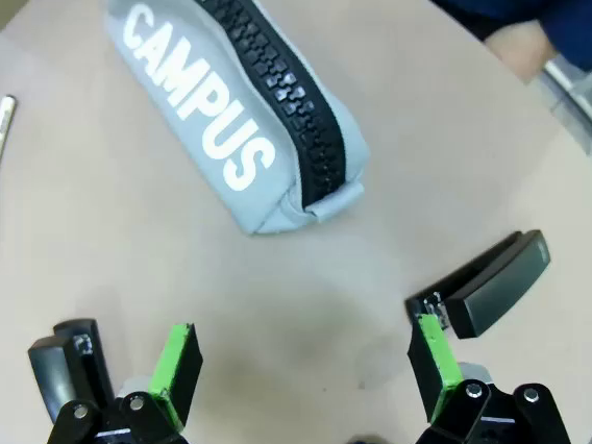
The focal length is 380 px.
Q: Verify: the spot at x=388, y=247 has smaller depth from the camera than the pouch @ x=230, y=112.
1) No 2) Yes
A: 1
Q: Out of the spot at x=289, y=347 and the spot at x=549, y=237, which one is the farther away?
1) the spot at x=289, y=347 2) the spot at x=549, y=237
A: 2
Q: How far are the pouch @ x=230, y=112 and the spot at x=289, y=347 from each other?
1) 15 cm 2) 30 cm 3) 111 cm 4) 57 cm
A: 1
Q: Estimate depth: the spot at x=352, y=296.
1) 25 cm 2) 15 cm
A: 1
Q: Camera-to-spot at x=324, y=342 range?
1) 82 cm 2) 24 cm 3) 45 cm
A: 2
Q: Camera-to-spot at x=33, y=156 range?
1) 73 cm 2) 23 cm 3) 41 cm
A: 2
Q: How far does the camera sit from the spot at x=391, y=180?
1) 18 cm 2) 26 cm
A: 2
